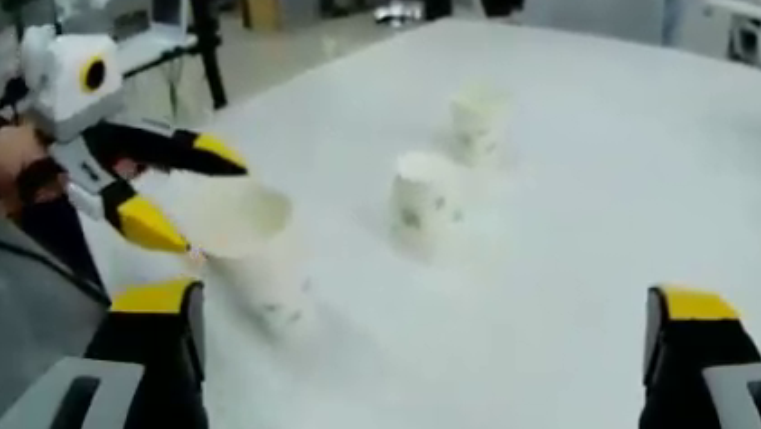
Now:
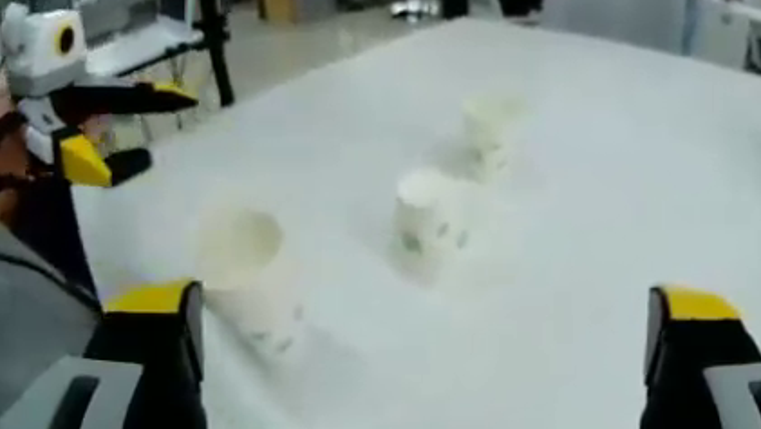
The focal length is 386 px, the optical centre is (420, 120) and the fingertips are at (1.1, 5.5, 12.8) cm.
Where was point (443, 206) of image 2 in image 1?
[438, 183]
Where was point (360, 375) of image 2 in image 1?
[363, 351]
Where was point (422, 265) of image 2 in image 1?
[420, 240]
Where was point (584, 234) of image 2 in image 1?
[572, 213]
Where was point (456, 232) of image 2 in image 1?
[451, 209]
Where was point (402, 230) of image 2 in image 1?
[400, 207]
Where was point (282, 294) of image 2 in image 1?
[291, 267]
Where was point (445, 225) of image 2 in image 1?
[442, 199]
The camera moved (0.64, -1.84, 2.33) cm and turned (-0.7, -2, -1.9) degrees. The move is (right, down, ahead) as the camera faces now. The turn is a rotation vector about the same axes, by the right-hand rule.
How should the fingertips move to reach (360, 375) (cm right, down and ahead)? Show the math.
Same point in image 1: (363, 351)
Lens distortion: too large to triangulate
Depth by eye ≈ 22.5 cm
Right of the camera ≈ -4.2 cm
Down from the camera ≈ 17.9 cm
From the fingertips = (right, down, depth) − fingertips = (-4.2, 17.9, 22.5) − (1.1, 5.5, 12.8) = (-5.3, 12.4, 9.7) cm
Between the fingers? no
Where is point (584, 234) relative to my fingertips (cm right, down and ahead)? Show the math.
Same point in image 1: (572, 213)
Lens distortion: too large to triangulate
Depth by eye ≈ 34.4 cm
Right of the camera ≈ 16.2 cm
Down from the camera ≈ 11.2 cm
From the fingertips = (right, down, depth) − fingertips = (16.2, 11.2, 34.4) − (1.1, 5.5, 12.8) = (15.1, 5.7, 21.6) cm
Between the fingers? no
